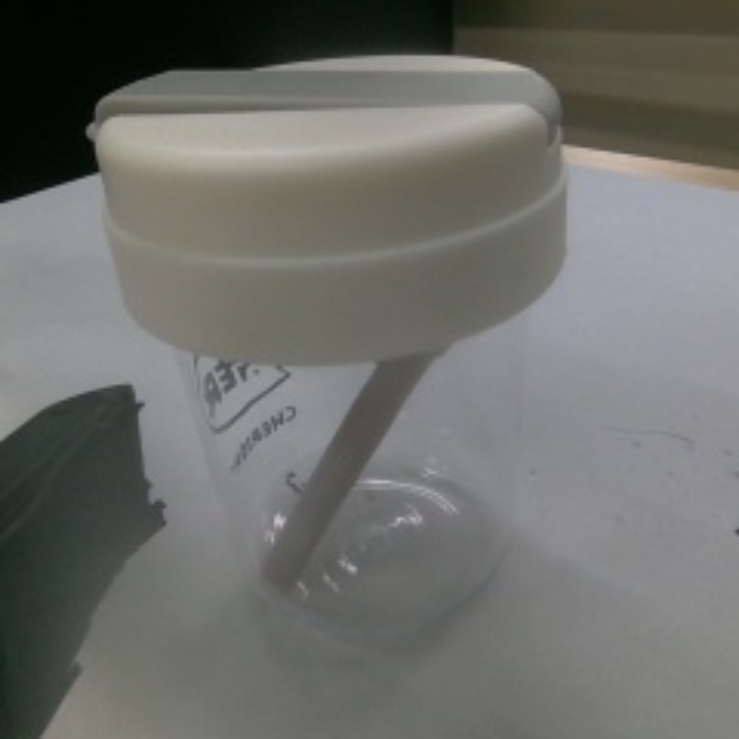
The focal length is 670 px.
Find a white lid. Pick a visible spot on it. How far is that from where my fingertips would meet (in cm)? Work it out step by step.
Where the fingertips would meet: pixel (433, 408), depth: about 11.2 cm
White lid: pixel (340, 235), depth: about 8.9 cm
Forward = object depth - fingertip depth = 8.9 - 11.2 = -2.3 cm
Right of the fingertips: about -1.4 cm
Down from the fingertips: about -2.4 cm
Total distance = sqrt(forward^2 + right^2 + down^2) = sqrt((-2.3)^2 + (-1.4)^2 + (-2.4)^2) = 3.6 cm
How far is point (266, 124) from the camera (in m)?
0.10
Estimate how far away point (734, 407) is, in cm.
22.0
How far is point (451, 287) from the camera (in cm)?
9.6
